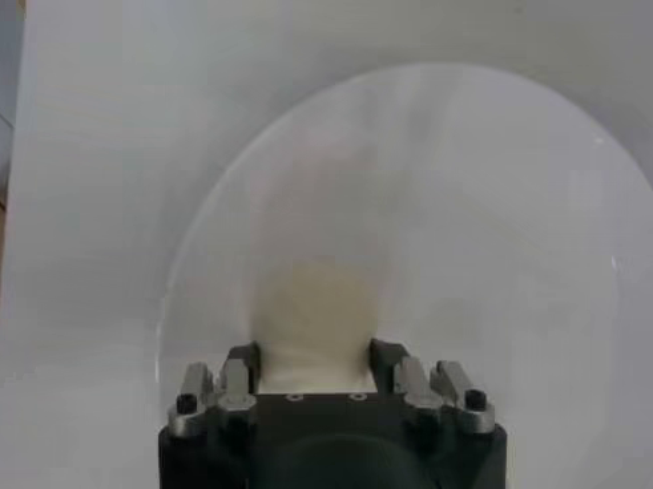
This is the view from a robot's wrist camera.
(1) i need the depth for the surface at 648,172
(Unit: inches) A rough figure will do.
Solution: 12 inches from the camera.
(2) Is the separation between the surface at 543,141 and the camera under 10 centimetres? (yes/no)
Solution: no
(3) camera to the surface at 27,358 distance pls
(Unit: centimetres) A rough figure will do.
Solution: That's 21 centimetres.
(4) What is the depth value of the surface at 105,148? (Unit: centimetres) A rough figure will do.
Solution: Roughly 22 centimetres from the viewpoint.
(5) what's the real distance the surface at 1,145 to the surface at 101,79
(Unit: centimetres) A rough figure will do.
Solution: About 63 centimetres, straight-line.
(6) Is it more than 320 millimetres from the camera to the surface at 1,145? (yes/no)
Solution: yes
